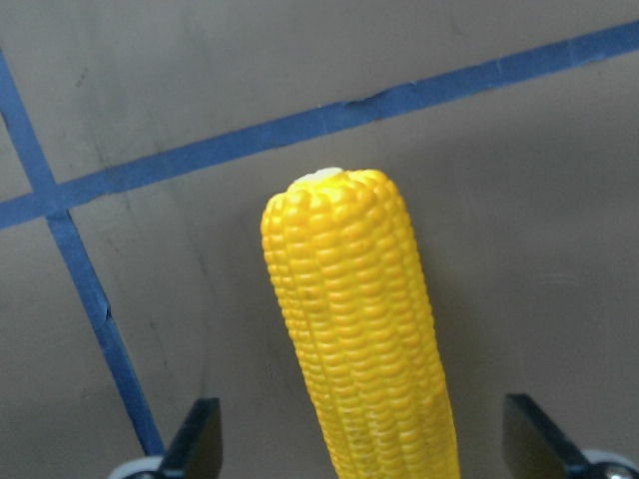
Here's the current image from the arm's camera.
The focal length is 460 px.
Input: Checking: how far is pixel <591, 354> from my camera right now? Use cm. Answer in a sentence.
Output: In camera coordinates, pixel <591, 354> has a depth of 19 centimetres.
Input: how far away is pixel <172, 60> from the camera in this shot
Use cm. Answer in a sentence.
Output: The distance from the camera to pixel <172, 60> is 17 centimetres.
Input: How long would a straight line from pixel <487, 312> to pixel <448, 198> be? Use cm. Answer in a sentence.
Output: The 3D distance between pixel <487, 312> and pixel <448, 198> comes to 5 centimetres.
Input: From where this photo was taken, how far away is pixel <487, 312>? Use cm. Answer in a sentence.
Output: The distance from the camera to pixel <487, 312> comes out to 19 centimetres.
Input: Range to pixel <229, 420>? Use cm. Answer in a sentence.
Output: From the look of it, pixel <229, 420> is 20 centimetres from the camera.
Input: Which object has the greater depth, pixel <383, 390> or pixel <448, 198>? Answer in a sentence.
Output: For pixel <383, 390> versus pixel <448, 198>, the deeper object is pixel <448, 198>.
Input: please estimate depth for pixel <619, 236>
Use cm. Answer in a sentence.
Output: Relative to the camera, pixel <619, 236> sits at a depth of 18 centimetres.
